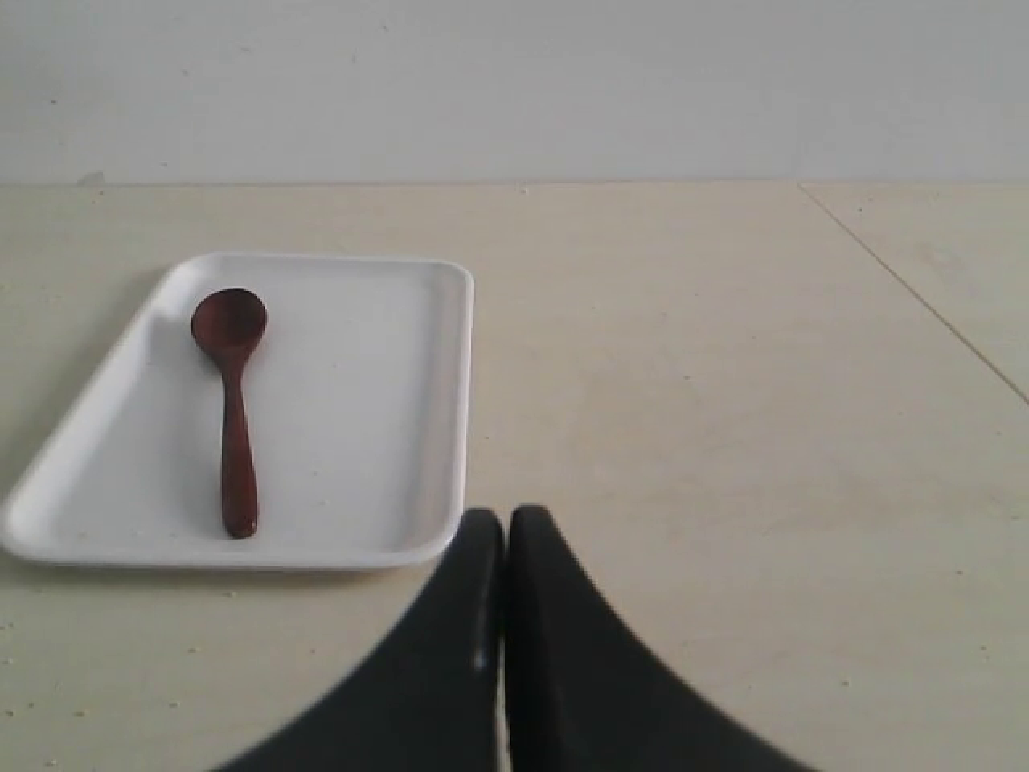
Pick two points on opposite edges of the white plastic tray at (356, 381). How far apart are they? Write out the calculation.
Actual span ≈ 19.6 cm
Opposite edges: (74, 406), (466, 418)
Apparent span = √((466 − 74)² + (418 − 406)²) = 392 px
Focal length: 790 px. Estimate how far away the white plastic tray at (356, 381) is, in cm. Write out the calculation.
Depth = focal length × actual span ÷ apparent span = 790 × 19.6 ÷ 392 = 39.5 cm
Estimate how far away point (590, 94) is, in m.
0.636
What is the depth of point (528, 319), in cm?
50.2
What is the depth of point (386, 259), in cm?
53.6
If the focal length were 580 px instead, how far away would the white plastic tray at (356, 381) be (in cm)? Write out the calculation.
Depth = focal length × actual span ÷ apparent span = 580 × 19.6 ÷ 392 = 29.0 cm
